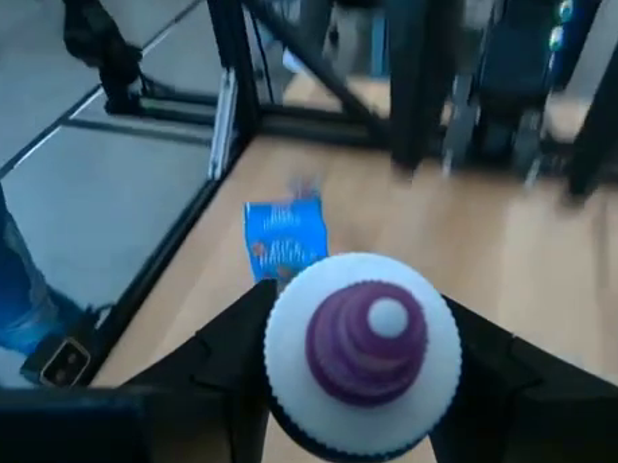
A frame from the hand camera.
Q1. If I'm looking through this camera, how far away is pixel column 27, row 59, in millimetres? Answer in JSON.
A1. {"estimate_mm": 2912}

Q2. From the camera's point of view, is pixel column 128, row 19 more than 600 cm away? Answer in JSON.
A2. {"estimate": false}

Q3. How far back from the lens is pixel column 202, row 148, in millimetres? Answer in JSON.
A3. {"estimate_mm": 2070}

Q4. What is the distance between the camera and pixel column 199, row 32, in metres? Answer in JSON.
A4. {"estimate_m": 2.963}

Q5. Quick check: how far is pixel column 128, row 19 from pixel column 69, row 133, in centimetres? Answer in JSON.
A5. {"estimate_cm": 145.0}

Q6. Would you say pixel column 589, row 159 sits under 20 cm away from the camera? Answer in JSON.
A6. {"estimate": true}

